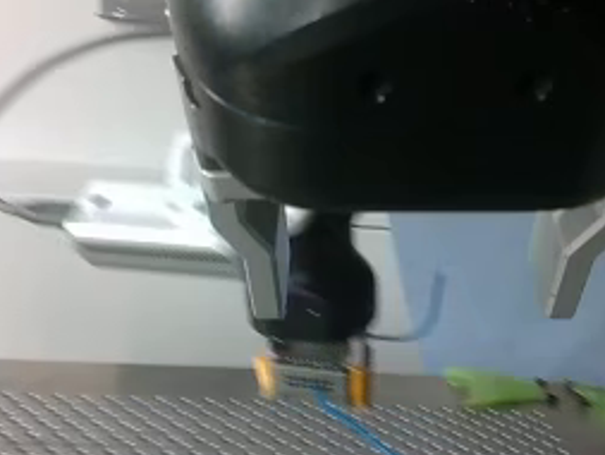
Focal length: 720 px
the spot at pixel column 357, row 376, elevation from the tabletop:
12 cm.
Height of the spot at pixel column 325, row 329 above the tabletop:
16 cm.
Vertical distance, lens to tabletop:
32 cm.
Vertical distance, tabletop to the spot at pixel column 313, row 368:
12 cm.
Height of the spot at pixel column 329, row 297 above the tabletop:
18 cm.
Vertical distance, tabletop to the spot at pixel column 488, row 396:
0 cm.
